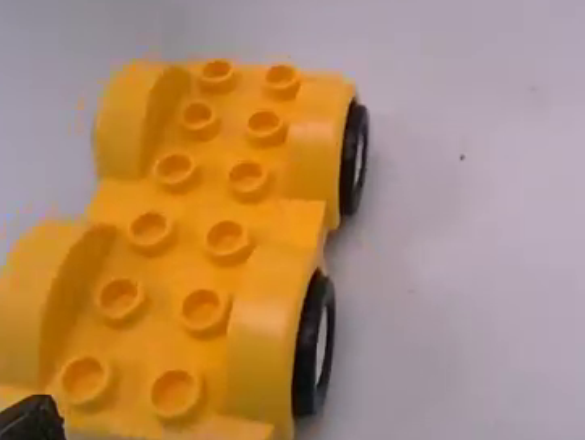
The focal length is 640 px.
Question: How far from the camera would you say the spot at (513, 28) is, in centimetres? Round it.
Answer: 20 cm

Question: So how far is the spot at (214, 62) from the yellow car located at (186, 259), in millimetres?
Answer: 57 mm

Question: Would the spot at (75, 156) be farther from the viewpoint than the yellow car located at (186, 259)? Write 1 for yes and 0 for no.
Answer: 1

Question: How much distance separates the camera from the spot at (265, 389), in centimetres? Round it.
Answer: 11 cm

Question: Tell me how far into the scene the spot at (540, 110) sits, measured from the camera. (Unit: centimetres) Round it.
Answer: 17 cm

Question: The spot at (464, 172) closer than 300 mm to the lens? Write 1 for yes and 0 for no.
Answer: 1

